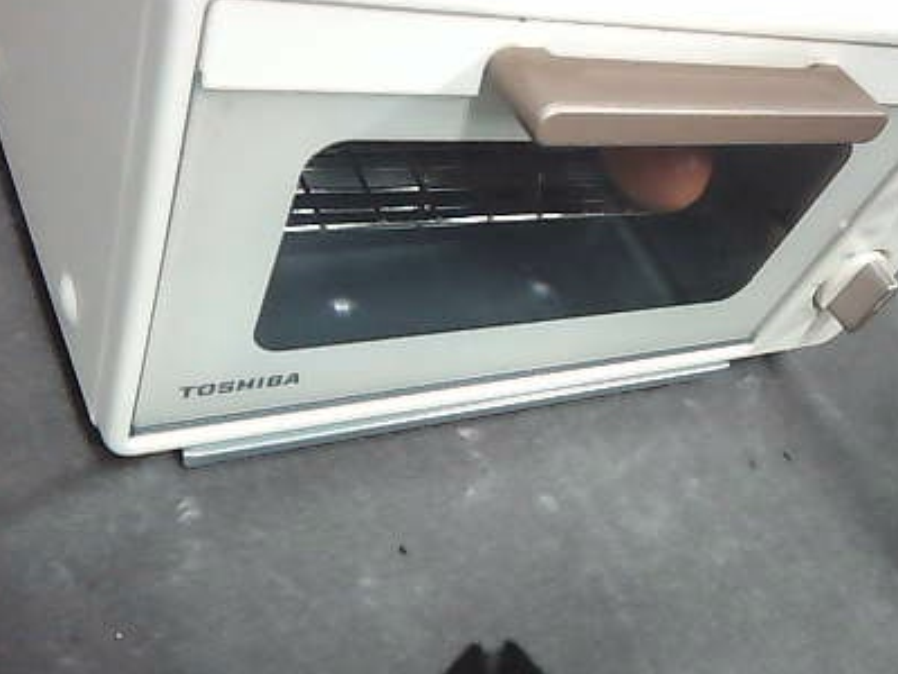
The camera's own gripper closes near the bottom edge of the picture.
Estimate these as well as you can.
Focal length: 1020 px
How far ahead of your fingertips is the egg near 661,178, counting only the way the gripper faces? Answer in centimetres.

About 25.9 cm

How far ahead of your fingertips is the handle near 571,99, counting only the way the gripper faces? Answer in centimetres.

About 16.1 cm

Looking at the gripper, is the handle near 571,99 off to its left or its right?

Right

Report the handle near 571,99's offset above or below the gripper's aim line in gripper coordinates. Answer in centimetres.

Up: 5.8 cm

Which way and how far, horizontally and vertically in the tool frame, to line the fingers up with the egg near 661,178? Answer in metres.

Right: 0.057 m; up: 0.027 m

